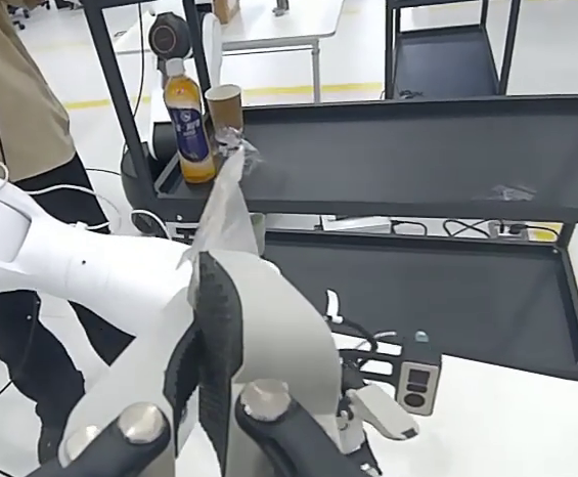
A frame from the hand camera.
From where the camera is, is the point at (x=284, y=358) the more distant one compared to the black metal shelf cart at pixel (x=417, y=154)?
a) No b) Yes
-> a
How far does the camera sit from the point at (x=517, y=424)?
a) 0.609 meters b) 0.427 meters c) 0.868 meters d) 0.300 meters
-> a
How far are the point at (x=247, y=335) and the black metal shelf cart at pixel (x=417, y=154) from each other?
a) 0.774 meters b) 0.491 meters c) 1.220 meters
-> a
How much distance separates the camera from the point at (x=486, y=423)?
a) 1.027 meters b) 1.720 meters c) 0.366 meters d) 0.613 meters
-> d
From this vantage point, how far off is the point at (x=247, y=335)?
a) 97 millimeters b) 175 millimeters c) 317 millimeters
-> a
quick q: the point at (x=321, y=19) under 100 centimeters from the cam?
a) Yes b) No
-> b
